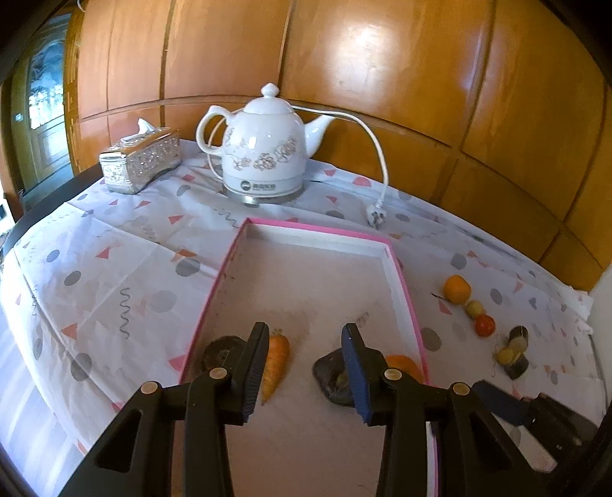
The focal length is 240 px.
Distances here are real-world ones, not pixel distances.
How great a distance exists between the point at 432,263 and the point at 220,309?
29.4cm

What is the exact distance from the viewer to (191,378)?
14.5 centimetres

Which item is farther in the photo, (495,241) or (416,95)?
(495,241)

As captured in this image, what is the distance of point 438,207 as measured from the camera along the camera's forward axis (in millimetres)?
444

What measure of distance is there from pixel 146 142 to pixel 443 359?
59.6cm

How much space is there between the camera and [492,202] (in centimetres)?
38.3

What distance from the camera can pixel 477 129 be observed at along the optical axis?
0.309 m

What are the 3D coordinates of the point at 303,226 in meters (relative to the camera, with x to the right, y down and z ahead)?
(0.000, -0.049, 0.290)

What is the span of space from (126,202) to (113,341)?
0.306 m

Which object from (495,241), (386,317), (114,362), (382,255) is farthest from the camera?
(495,241)

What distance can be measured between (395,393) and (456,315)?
0.844 ft

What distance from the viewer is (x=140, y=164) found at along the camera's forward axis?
35.0 centimetres

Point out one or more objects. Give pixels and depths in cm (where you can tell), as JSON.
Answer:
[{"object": "orange", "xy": [402, 363]}, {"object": "carrot", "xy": [276, 361], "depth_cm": 17.0}, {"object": "shallow pink-rimmed tray", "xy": [386, 245], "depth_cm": 28.6}, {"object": "dark round fruit", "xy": [220, 350], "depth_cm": 16.0}, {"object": "silver tissue box", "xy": [140, 161], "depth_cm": 34.5}, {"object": "white floral kettle", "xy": [264, 153], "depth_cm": 31.6}]

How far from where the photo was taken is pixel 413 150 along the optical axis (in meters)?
0.394

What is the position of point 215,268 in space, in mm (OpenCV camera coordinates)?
(-100, 3, 255)

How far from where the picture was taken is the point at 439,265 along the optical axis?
0.319 metres

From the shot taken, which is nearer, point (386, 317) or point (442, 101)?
point (386, 317)

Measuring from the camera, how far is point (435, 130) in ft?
1.149
